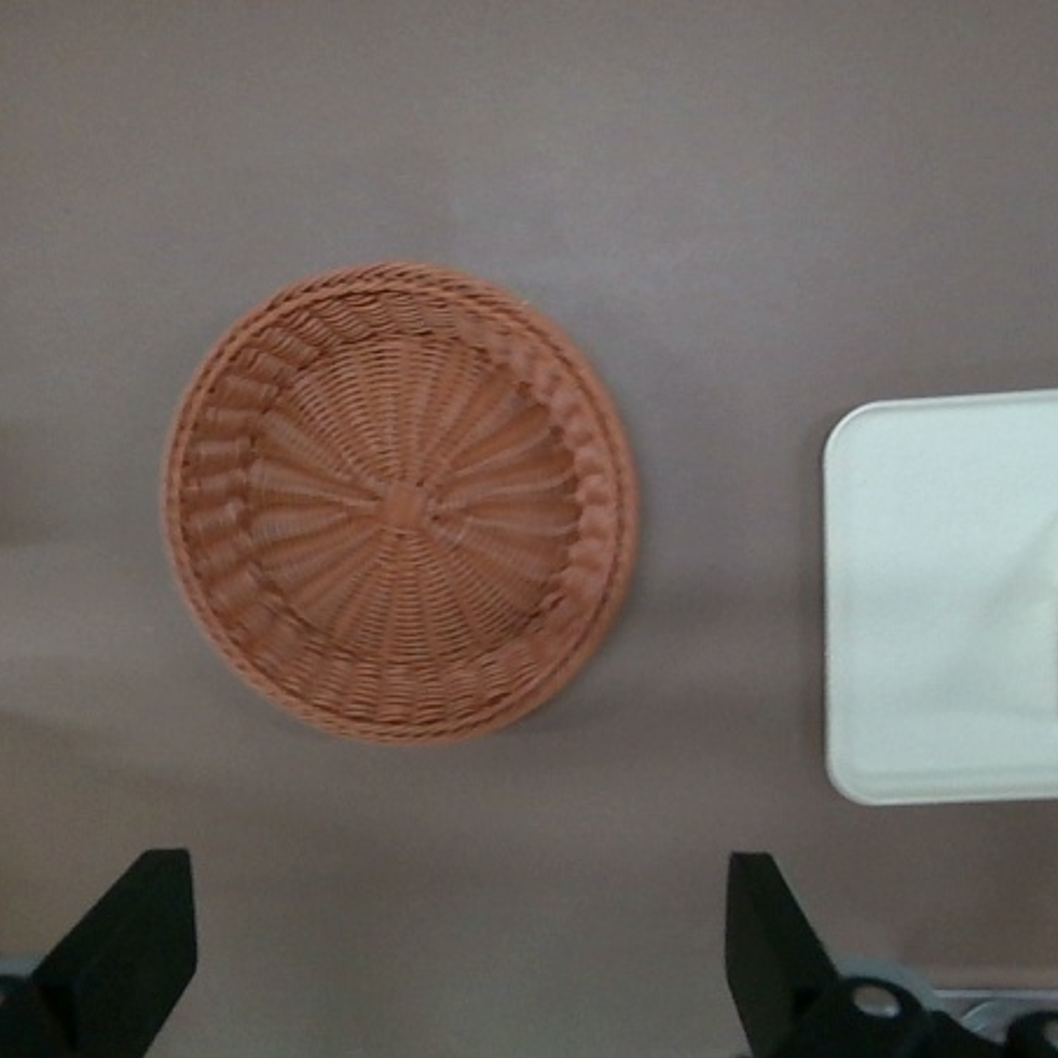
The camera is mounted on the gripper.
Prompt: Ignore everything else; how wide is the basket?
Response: 0.290 m

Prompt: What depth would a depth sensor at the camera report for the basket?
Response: 0.589 m

